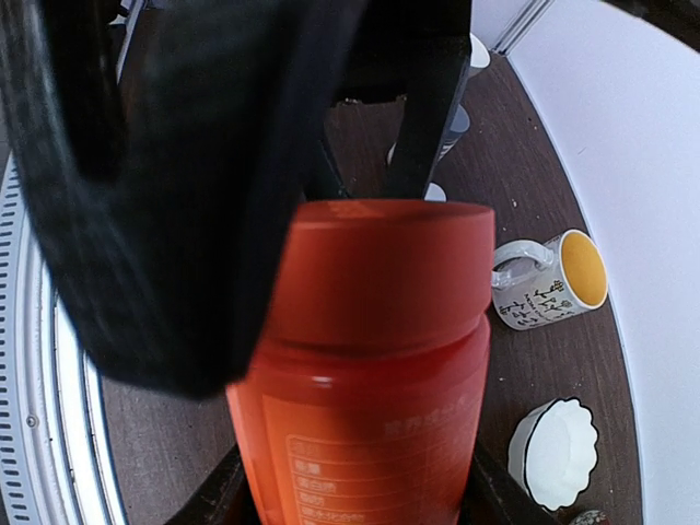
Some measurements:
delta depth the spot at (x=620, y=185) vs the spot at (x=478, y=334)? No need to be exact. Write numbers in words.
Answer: Four hundred fifty-three millimetres.
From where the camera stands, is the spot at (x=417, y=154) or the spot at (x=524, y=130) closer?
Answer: The spot at (x=417, y=154).
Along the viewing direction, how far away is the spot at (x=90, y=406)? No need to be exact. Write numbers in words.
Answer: Two hundred forty-nine millimetres.
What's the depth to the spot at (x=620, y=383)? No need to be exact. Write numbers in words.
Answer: Four hundred seventy-one millimetres.
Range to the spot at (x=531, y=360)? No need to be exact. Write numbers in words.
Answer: Four hundred twenty-one millimetres.
